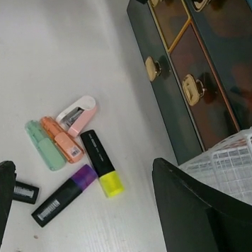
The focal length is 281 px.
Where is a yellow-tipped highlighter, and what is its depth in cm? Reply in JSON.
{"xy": [102, 163], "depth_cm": 40.8}
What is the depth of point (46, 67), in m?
0.471
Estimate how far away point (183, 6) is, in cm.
36.1
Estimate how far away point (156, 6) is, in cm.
42.6
